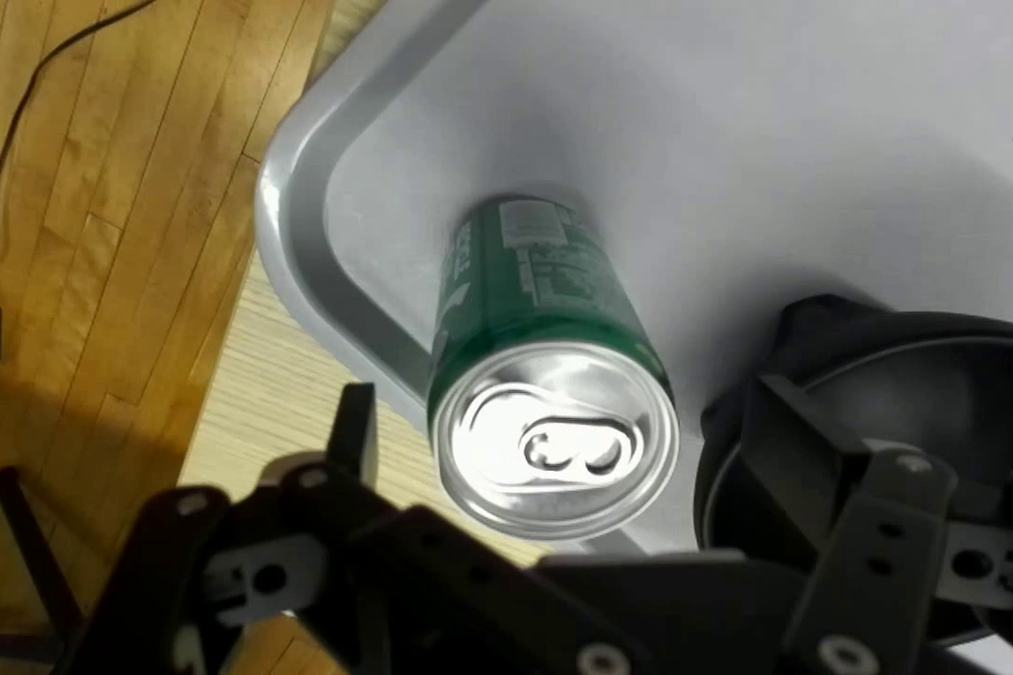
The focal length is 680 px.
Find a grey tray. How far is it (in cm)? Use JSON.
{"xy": [763, 113], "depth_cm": 21.3}
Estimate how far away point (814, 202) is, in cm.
22.4
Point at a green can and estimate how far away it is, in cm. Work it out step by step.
Location: (549, 272)
Opposite edges: (430, 368), (663, 368)
Size in pixels = 663 - 430 = 233 px
Physical size ≈ 5.1 cm
Depth = focal length × physical size / size in pixels = 680 × 5.1 / 233 = 14.9 cm
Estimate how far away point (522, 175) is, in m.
0.23
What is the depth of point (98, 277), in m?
1.08
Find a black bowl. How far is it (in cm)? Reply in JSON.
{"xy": [943, 374], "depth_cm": 22.3}
